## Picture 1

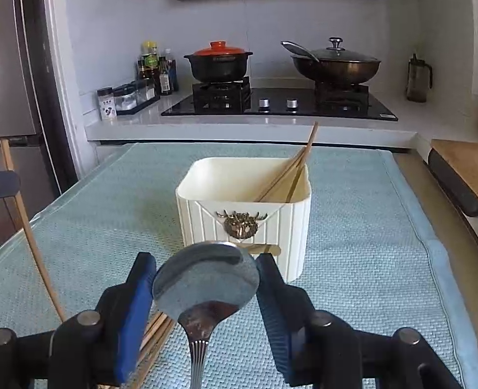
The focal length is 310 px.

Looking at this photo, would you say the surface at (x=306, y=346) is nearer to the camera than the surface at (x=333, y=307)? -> Yes.
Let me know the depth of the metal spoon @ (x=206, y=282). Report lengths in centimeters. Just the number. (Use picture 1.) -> 10.1
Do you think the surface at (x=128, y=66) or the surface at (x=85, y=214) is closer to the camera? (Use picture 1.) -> surface at (x=85, y=214)
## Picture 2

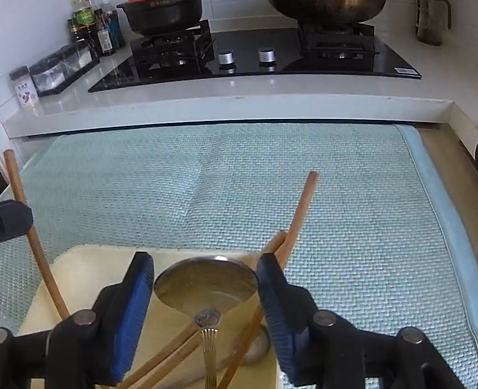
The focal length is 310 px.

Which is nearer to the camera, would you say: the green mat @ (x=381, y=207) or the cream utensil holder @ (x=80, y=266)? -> cream utensil holder
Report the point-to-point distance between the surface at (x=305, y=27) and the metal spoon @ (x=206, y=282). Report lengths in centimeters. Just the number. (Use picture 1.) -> 129.3
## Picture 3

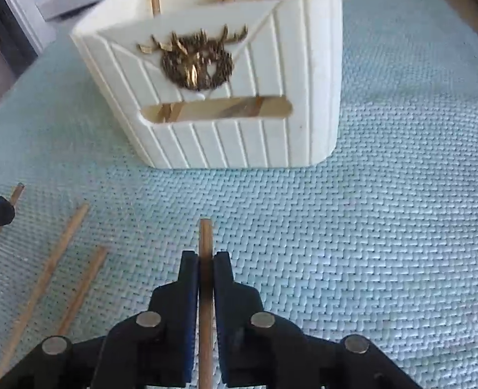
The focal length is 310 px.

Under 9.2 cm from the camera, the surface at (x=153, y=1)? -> No.
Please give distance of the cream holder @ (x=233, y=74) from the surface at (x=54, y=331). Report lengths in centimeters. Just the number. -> 20.5
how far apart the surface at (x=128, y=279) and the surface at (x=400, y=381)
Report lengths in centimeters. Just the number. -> 17.2
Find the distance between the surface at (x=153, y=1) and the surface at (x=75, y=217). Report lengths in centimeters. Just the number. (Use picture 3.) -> 19.1
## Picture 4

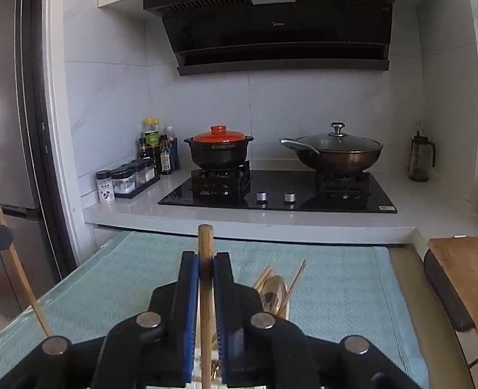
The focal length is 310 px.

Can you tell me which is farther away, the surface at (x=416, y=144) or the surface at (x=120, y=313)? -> surface at (x=416, y=144)
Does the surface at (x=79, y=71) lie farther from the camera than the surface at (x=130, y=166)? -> No.
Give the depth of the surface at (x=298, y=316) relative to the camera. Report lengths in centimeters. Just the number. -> 53.9
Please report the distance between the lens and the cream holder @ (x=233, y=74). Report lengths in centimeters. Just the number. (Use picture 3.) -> 15.1
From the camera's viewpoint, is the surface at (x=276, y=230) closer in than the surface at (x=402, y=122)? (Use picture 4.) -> Yes.
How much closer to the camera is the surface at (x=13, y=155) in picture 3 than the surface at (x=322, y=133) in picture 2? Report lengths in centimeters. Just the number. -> 19.4
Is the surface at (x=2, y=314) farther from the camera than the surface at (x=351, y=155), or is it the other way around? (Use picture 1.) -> surface at (x=351, y=155)
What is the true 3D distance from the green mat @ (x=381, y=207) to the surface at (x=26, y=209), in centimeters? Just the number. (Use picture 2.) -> 37.4
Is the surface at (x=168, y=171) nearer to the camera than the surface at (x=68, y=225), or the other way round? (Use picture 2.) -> surface at (x=68, y=225)
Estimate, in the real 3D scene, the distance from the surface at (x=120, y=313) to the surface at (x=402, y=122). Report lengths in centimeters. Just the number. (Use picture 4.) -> 123.5
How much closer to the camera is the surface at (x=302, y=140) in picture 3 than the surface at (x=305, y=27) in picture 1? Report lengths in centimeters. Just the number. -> 93.9
